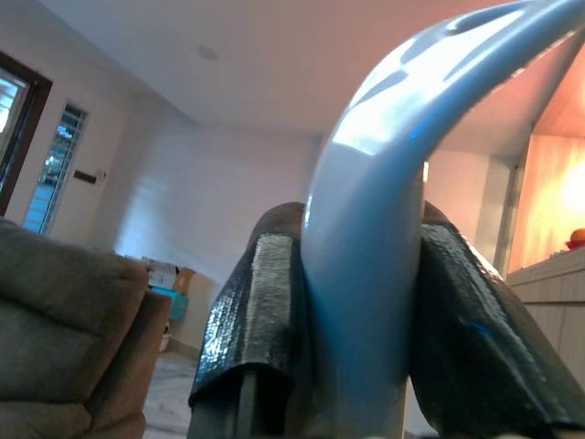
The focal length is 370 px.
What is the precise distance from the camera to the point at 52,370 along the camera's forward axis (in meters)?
0.89

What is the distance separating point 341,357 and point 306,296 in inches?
0.50

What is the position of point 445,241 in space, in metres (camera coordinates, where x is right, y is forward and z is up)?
(0.028, 0.068, -0.005)

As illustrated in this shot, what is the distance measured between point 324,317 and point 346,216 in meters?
0.02

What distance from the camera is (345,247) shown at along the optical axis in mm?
60

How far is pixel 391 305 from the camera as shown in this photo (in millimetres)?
63

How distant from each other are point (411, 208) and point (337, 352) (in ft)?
0.10

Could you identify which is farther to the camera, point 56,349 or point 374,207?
point 56,349

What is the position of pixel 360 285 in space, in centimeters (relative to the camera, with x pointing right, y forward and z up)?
(1.1, 6.2, -1.2)

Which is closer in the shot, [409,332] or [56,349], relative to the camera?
[409,332]

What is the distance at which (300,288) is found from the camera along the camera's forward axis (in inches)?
2.54

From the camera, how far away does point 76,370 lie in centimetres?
89.9

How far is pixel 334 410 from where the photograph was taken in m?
0.07

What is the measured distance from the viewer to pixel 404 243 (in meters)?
0.06

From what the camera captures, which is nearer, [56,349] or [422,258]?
[422,258]

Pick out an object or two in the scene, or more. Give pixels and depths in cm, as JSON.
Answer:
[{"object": "pale handle", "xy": [366, 275], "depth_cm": 6.1}]

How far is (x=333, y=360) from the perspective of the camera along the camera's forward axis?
2.65 inches

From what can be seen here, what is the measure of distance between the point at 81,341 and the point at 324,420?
1029mm
